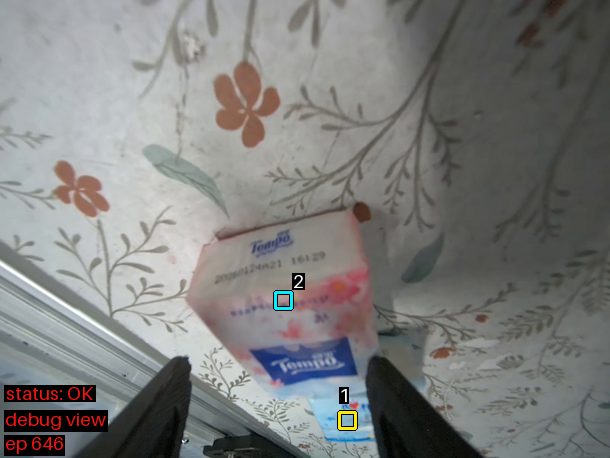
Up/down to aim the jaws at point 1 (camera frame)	down
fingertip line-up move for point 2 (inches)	left: 0.0, then up: 1.6
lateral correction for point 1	right
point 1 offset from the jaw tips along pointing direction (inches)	0.5
